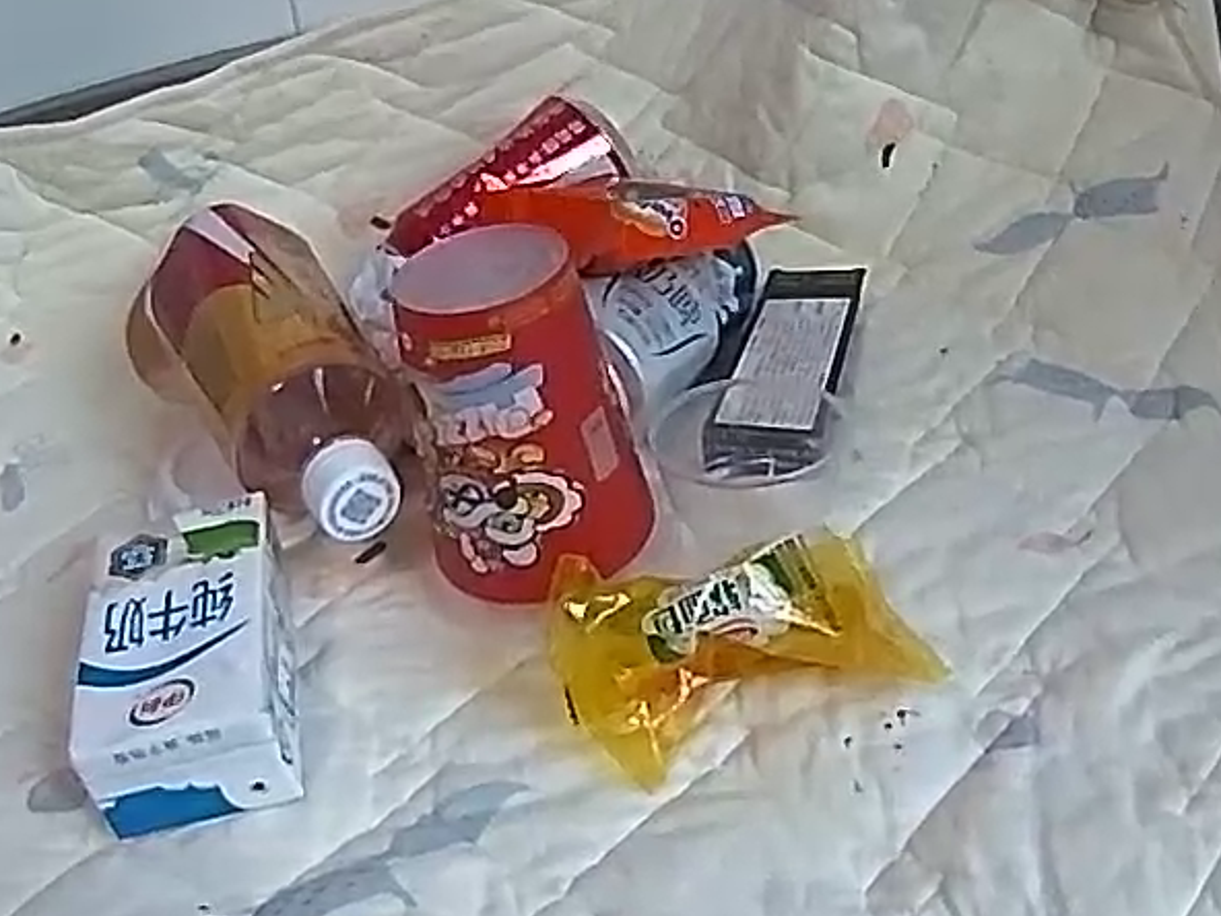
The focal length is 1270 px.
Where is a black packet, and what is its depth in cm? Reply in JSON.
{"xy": [786, 372], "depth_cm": 47.9}
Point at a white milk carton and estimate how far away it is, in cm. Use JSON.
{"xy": [182, 677], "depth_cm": 34.2}
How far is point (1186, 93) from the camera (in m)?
0.542
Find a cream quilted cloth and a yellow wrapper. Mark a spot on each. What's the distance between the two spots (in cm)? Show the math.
Cream quilted cloth: pixel (993, 776), depth: about 35.3 cm
Yellow wrapper: pixel (731, 642), depth: about 34.7 cm
Difference across the image: about 8.3 cm
Depth difference = 35.3 - 34.7 = 0.6 cm
Distance = sqrt(difference across the image^2 + depth difference^2) = sqrt(8.3^2 + 0.6^2) = 8.3 cm
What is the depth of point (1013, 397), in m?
0.489
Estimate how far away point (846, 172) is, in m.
0.558
